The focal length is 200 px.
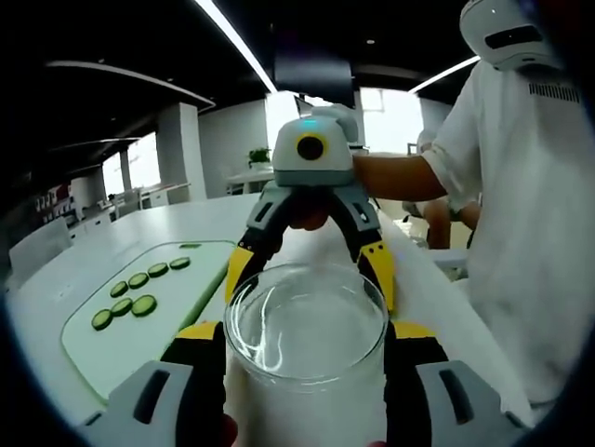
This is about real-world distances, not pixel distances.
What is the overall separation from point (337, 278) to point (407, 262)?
0.11 m

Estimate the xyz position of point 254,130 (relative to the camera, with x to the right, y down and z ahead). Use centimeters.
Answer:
(-120.4, -233.7, 429.9)

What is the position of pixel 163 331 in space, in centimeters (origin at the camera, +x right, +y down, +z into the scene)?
(-11.9, 8.9, 11.8)

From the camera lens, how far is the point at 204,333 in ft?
0.27

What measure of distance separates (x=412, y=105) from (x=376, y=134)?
135.4 centimetres

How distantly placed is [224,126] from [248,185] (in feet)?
10.96

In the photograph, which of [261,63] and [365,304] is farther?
[261,63]

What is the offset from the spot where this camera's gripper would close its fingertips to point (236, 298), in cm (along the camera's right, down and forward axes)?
(-4.5, 0.1, 0.4)

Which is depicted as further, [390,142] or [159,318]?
[390,142]

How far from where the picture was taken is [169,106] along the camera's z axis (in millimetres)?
2982

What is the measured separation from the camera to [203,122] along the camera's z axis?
4243mm

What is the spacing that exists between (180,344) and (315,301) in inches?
4.13

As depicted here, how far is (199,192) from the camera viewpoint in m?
3.96

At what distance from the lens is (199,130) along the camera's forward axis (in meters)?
4.32

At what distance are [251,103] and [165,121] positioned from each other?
2144mm

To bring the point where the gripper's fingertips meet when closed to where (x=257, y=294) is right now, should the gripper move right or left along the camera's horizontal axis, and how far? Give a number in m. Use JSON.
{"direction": "left", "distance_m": 0.033}

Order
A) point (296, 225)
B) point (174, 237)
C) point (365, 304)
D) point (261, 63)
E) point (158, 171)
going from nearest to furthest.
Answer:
point (365, 304)
point (296, 225)
point (174, 237)
point (261, 63)
point (158, 171)

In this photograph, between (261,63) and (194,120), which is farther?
(194,120)

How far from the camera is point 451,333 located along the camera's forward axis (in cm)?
9.9

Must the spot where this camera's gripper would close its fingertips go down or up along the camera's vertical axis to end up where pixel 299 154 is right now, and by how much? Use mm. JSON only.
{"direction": "up", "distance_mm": 114}

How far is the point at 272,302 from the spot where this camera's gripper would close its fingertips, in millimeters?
31

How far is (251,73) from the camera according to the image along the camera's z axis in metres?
2.90

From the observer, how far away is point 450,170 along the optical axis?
0.801 ft

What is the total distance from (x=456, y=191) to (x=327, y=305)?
289 mm

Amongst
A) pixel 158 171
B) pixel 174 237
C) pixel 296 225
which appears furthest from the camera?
pixel 158 171

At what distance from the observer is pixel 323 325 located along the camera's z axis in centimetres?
12.5

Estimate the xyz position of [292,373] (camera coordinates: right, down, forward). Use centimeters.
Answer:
(-0.6, 8.3, 8.8)
